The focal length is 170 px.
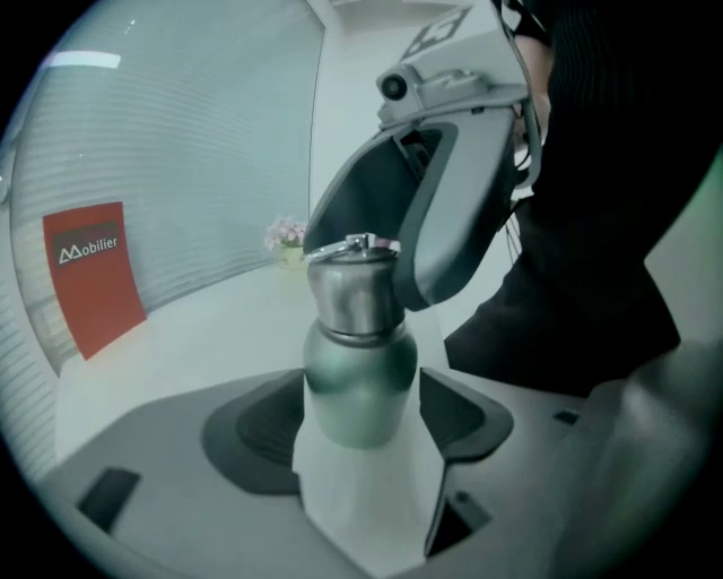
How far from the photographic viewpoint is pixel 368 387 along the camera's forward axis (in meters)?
0.066

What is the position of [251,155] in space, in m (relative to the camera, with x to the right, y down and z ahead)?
(-0.397, -0.472, 0.452)

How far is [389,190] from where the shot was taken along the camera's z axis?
4.97 inches

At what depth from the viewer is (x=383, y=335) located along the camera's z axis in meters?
0.067

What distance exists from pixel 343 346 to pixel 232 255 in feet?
2.230

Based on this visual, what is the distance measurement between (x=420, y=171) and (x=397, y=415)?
0.184 m

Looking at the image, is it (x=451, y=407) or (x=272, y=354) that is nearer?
(x=451, y=407)

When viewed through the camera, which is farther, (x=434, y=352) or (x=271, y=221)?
(x=271, y=221)

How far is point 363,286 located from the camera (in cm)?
6.2

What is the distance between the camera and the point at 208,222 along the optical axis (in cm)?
40.5

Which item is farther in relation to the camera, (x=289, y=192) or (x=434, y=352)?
(x=289, y=192)

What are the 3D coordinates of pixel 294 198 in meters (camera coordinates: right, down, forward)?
(-0.336, -0.438, 0.748)

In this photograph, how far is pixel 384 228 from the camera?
0.139 meters

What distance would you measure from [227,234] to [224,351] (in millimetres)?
474

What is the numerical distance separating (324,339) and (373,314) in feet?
0.074

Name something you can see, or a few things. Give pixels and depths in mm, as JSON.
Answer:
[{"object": "cup", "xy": [358, 368], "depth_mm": 59}]

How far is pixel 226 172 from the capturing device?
39.1cm

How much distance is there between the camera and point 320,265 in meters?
0.074
